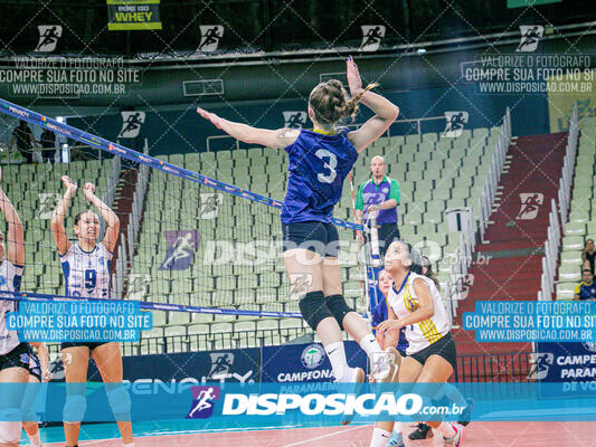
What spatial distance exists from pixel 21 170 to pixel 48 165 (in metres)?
0.63

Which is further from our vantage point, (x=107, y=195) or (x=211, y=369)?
(x=107, y=195)

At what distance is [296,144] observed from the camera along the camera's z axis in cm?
456

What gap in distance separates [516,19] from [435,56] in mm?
2013

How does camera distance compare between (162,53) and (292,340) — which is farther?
(162,53)

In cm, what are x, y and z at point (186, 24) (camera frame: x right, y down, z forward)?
(-271, -485, 1961)

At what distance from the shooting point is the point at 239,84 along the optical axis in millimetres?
19596

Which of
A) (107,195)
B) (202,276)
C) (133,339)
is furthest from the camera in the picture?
(107,195)

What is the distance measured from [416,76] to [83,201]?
8.28 metres

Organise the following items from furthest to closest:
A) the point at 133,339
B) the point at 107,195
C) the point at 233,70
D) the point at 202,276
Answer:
the point at 233,70
the point at 107,195
the point at 202,276
the point at 133,339

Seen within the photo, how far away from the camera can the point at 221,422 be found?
35.2ft

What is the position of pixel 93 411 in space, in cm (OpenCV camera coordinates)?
(-284, 261, 1122)

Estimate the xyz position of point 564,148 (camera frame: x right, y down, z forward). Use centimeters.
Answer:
(578, -164, 1743)

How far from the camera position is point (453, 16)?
19052 mm

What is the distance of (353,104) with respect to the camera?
450 centimetres

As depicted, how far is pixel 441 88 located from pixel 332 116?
15.9 meters

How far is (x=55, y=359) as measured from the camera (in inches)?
463

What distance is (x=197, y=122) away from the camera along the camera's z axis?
20.9m

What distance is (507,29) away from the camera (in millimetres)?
18710

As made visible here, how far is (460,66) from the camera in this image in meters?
19.2

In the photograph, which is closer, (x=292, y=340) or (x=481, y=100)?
(x=292, y=340)

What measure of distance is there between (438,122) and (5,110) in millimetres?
15710

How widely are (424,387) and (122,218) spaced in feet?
39.9
